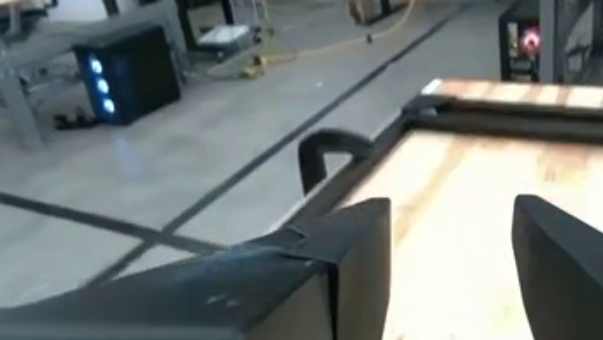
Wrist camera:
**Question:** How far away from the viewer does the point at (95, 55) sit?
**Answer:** about 3.38 m

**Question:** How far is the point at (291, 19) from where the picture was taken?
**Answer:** about 5.24 m

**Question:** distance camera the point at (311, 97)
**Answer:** about 3.40 m

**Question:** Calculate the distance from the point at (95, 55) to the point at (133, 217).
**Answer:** about 1.32 m

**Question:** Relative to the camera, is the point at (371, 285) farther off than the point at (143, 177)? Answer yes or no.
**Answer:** no

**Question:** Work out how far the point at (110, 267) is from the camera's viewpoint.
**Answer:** about 2.19 m

